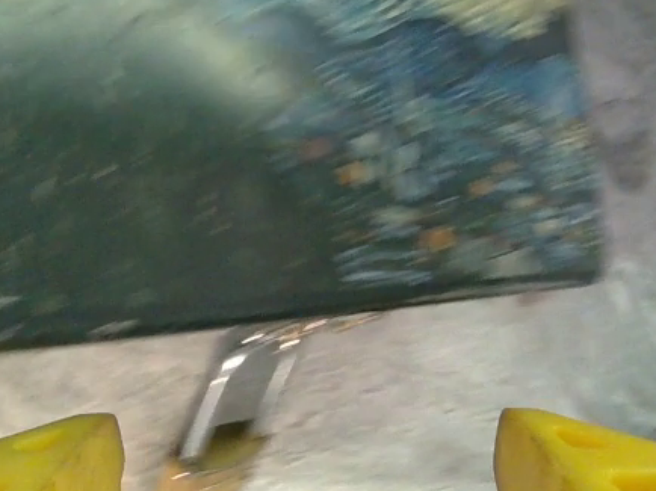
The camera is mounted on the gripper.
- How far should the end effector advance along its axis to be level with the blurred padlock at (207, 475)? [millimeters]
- 43 millimeters
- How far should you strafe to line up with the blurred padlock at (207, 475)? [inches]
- Left: 1.0 inches
